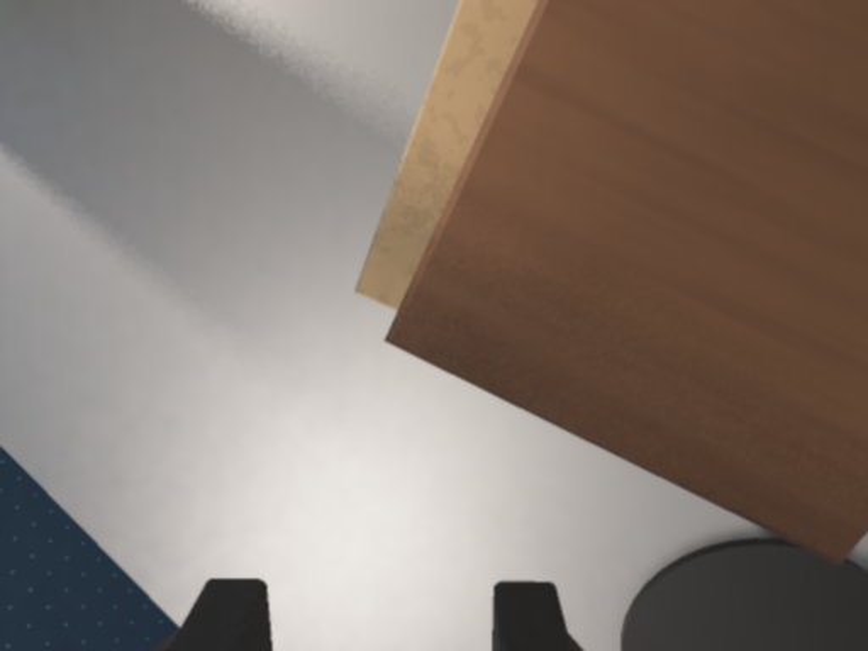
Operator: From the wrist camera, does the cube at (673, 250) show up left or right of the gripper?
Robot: Right
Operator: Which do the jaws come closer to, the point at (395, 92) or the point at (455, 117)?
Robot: The point at (455, 117)
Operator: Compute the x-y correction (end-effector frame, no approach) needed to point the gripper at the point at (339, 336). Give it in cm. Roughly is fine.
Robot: Left 3 cm / up 1 cm
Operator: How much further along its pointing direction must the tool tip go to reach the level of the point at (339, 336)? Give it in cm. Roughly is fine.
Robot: Roughly 13 cm
